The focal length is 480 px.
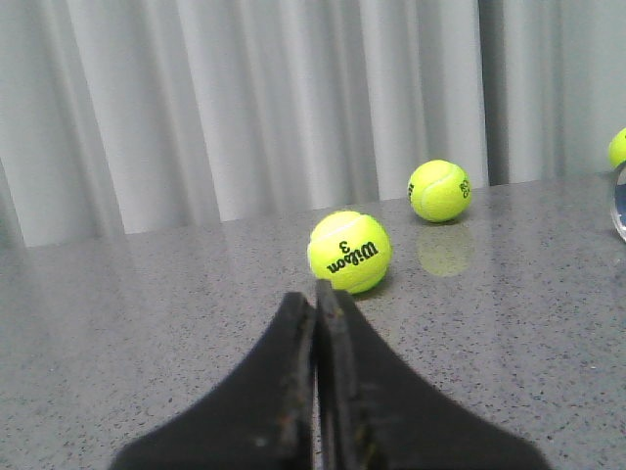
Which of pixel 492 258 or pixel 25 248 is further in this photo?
pixel 25 248

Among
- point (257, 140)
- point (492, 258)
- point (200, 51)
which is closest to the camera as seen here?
point (492, 258)

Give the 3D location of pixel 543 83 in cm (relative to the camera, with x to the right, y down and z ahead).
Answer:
(29.4, -16.6, 62.0)

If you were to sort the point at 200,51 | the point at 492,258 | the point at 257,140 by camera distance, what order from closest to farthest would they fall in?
the point at 492,258 → the point at 200,51 → the point at 257,140

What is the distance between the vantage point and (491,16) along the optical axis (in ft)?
2.004

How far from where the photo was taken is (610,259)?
38.2 centimetres

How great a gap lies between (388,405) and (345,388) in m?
0.011

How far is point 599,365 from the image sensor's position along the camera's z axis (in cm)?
26.4

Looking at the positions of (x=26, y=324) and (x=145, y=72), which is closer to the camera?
(x=26, y=324)

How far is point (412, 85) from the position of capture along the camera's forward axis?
63.7 cm

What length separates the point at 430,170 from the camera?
51.9 cm

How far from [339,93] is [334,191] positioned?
133 mm

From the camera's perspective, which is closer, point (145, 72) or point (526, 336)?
point (526, 336)

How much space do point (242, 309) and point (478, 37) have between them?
0.449 meters

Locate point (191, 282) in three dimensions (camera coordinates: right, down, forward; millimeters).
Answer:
(-122, 69, 477)

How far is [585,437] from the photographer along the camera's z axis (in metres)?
0.219

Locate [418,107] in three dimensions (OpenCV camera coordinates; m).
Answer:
(0.140, -0.143, 0.647)

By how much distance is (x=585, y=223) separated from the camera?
18.19 inches

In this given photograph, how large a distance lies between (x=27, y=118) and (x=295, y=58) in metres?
0.374

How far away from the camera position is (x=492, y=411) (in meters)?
0.244

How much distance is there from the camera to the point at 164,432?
60mm

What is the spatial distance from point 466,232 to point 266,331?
426 millimetres

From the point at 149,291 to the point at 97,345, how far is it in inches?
3.81
